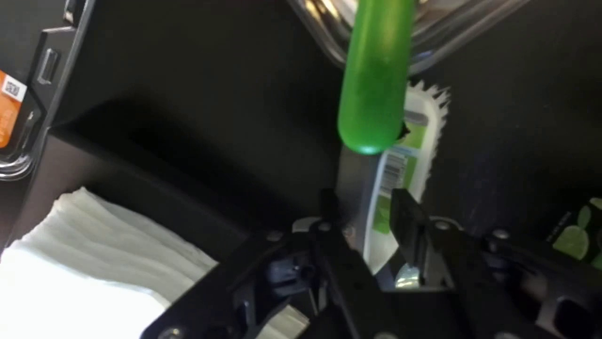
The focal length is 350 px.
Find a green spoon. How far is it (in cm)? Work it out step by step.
Location: (373, 94)
Edges: (345, 72), (407, 79)
Apparent size = sqrt((407 - 345)**2 + (79 - 72)**2) = 62 px
Actual size ~ 2.0 cm
Distance = focal length * actual size / apparent size = 350 * 2.0 / 62 = 11.3 cm
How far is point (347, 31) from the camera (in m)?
0.128
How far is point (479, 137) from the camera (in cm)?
20.4
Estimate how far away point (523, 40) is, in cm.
18.0
